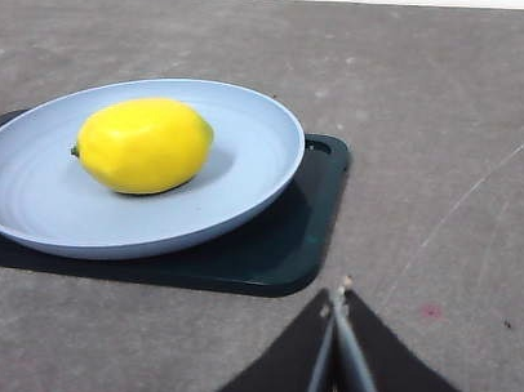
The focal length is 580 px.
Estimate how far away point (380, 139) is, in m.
0.439
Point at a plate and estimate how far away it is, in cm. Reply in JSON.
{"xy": [25, 186], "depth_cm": 35.9}
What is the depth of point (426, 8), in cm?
71.9
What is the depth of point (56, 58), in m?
0.568
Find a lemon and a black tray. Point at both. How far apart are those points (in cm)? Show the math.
Lemon: pixel (146, 145), depth ≈ 32.6 cm
Black tray: pixel (271, 257), depth ≈ 31.4 cm
Gap in the image plane ≈ 9.4 cm
Depth gap = 32.6 - 31.4 = 1.2 cm
Total distance = √(gap in the image plane² + depth gap²) = √(9.4² + 1.2²) = 9.5 cm
